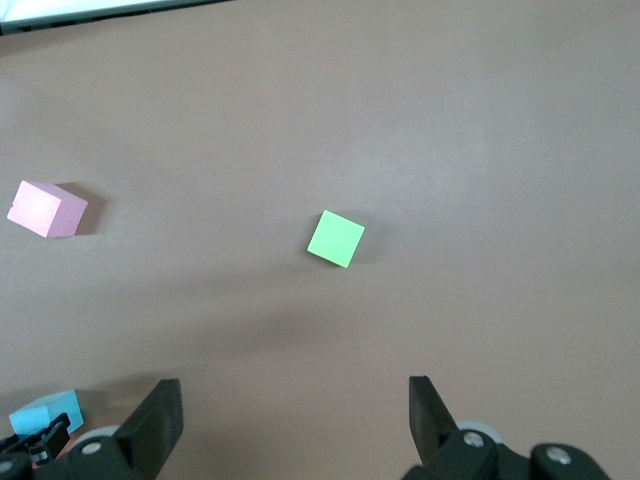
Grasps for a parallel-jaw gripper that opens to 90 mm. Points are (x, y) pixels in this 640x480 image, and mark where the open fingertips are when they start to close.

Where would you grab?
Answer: [[310, 226], [361, 249]]

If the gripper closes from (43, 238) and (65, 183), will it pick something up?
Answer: Yes

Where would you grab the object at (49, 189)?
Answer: [[48, 178], [53, 239]]

